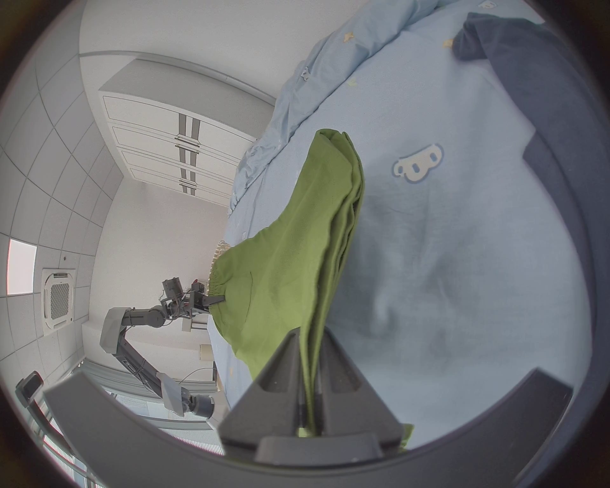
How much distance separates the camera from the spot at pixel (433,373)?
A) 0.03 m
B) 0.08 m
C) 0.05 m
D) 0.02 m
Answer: B)
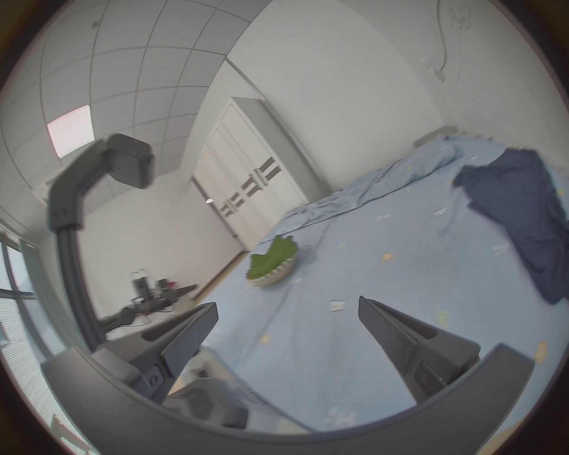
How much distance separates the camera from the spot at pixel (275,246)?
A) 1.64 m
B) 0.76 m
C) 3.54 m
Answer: B)
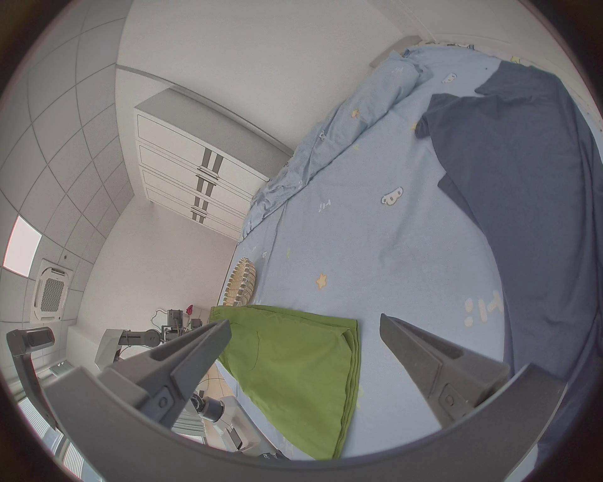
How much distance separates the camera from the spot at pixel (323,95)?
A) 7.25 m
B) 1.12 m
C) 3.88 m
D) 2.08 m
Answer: B)
